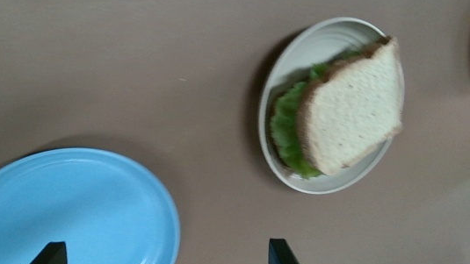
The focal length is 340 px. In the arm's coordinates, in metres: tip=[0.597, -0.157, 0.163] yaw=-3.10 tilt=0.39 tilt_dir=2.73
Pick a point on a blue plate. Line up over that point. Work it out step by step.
Blue plate: pixel (92, 199)
Spot straight below the gripper: (117, 143)
Error right in the image: about -0.028 m
Error up in the image: about -0.048 m
Image right, in the arm's axes = (cos(yaw), sin(yaw)) = (cos(-3.10), sin(-3.10)) = (-0.999, -0.042)
Image up, in the arm's axes = (-sin(yaw), cos(yaw)) = (0.042, -0.999)
Move = error right * image right + error up * image up = -0.028 * (-0.999, -0.042) + (-0.048) * (0.042, -0.999) = (0.026, 0.049) m
Goal = tip + move = (0.597, -0.157) + (0.026, 0.049) = (0.623, -0.108) m
Length of the move = sqrt(0.026^2 + 0.049^2) = 0.055 m
Lined up already (within 0.02 m)? 0.055 >= 0.02, so no
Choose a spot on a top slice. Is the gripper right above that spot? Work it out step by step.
Top slice: pixel (350, 110)
Spot straight below the gripper: (117, 143)
Error right in the image: about 0.237 m
Error up in the image: about 0.016 m
Image right, in the arm's axes = (cos(yaw), sin(yaw)) = (cos(-3.10), sin(-3.10)) = (-0.999, -0.042)
Image up, in the arm's axes = (-sin(yaw), cos(yaw)) = (0.042, -0.999)
Move = error right * image right + error up * image up = 0.237 * (-0.999, -0.042) + 0.016 * (0.042, -0.999) = (-0.236, -0.026) m
Goal = tip + move = (0.597, -0.157) + (-0.236, -0.026) = (0.361, -0.183) m
Length of the move = sqrt((-0.236)^2 + (-0.026)^2) = 0.237 m
Lined up (within 0.02 m)? 0.237 >= 0.02, so no
